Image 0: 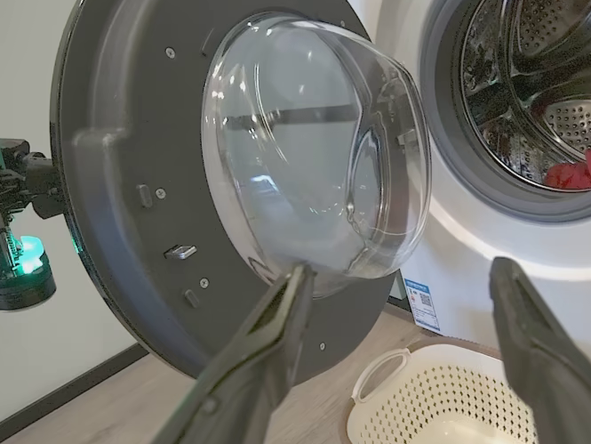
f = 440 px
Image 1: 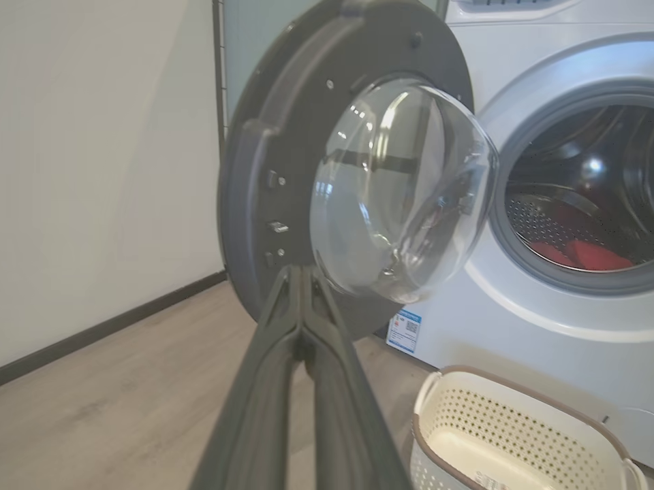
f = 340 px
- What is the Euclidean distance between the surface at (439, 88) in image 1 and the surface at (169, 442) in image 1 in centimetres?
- 76.7 centimeters
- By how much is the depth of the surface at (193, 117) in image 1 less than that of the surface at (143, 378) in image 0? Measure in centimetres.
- 23.8 centimeters
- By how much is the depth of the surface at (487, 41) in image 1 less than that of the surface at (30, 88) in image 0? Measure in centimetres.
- 50.7 centimeters
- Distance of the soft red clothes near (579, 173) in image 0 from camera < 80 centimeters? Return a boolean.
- True
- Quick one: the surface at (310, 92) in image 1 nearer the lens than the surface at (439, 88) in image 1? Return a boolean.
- True
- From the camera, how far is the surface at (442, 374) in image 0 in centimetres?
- 65.6 centimeters
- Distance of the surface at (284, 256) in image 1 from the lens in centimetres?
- 35.3 centimeters
